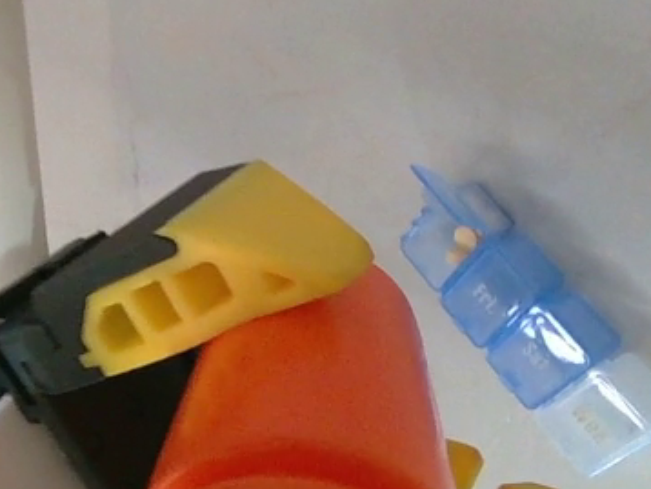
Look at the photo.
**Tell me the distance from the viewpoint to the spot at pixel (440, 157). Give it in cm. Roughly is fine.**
about 31 centimeters

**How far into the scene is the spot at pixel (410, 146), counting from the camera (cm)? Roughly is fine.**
about 32 centimeters

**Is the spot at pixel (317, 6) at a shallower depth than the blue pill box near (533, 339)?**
no

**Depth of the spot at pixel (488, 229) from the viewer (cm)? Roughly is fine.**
about 29 centimeters

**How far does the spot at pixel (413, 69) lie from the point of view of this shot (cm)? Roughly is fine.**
about 31 centimeters

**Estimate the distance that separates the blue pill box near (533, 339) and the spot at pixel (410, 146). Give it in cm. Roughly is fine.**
about 10 centimeters

